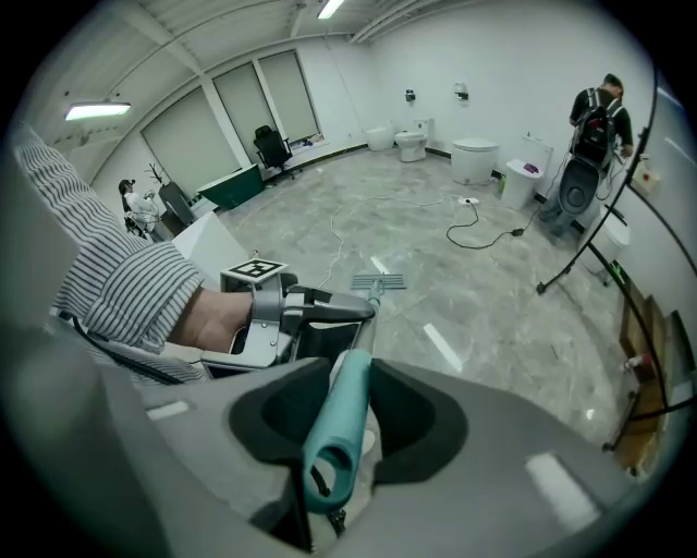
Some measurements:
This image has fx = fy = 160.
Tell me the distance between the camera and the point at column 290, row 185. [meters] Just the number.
2.593
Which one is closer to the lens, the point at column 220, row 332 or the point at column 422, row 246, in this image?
point at column 220, row 332
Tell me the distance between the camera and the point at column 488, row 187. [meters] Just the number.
1.499
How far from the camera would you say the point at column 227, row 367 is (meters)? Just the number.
0.103
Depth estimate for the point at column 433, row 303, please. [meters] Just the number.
0.872
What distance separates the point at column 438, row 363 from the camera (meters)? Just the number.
0.687
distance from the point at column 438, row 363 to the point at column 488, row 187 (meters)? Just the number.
2.136
